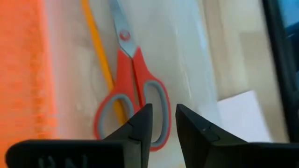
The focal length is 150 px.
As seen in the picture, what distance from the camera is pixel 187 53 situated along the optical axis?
0.583 feet

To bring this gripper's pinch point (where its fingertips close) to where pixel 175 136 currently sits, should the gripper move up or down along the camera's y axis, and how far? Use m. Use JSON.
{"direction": "down", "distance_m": 0.035}

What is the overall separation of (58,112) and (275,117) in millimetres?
251

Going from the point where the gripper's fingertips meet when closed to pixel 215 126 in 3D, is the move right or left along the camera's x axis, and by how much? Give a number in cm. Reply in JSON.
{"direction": "right", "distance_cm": 1.9}

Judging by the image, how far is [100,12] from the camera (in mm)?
164

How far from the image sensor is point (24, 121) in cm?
13.4

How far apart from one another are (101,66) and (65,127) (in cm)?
6.8

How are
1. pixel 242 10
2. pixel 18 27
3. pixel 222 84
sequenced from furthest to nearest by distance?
pixel 242 10
pixel 222 84
pixel 18 27

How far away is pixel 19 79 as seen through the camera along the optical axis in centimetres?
13.8

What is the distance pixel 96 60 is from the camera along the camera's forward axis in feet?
0.51

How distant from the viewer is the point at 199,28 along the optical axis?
186 mm

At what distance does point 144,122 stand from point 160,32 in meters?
0.13

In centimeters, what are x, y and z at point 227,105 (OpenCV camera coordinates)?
(8.8, 2.3, 17.3)

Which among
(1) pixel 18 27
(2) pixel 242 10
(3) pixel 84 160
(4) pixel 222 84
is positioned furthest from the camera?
(2) pixel 242 10

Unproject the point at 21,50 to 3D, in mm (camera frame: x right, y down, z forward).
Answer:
(-122, -33, 141)

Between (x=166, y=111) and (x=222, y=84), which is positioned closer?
(x=166, y=111)

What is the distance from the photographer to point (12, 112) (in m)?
0.13

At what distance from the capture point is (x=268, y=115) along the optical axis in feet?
0.62

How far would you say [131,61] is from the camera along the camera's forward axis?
15.2 centimetres

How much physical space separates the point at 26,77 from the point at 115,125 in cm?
9.4

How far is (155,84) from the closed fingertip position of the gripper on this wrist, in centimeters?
5.3

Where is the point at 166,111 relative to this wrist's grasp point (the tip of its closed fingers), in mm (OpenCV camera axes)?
(6, 8, 48)

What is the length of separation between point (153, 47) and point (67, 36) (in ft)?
0.29

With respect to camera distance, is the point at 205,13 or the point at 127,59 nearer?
the point at 127,59

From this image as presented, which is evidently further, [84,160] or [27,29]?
[27,29]

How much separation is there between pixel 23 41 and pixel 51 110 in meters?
0.07

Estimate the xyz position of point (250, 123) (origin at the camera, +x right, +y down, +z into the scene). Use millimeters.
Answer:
(118, 45, 176)
